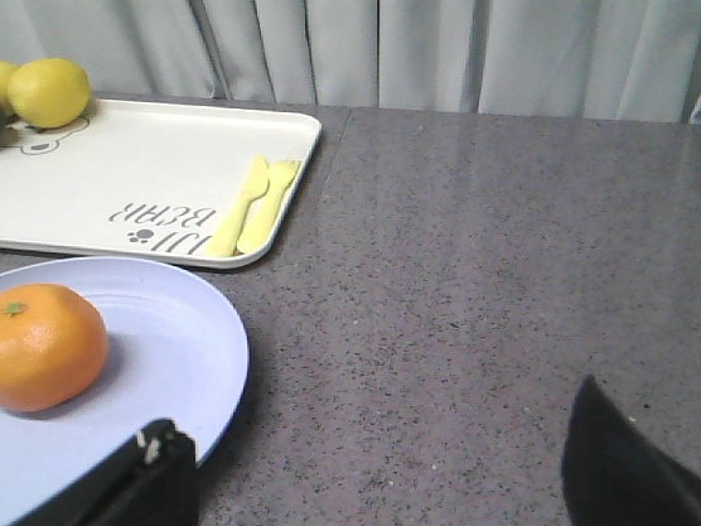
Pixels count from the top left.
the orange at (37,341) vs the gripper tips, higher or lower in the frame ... higher
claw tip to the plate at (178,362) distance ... 29.7 centimetres
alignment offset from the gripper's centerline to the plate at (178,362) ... 12.0 centimetres left and 10.9 centimetres down
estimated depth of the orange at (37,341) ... 33.1 centimetres
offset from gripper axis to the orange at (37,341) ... 17.6 centimetres left and 7.1 centimetres down
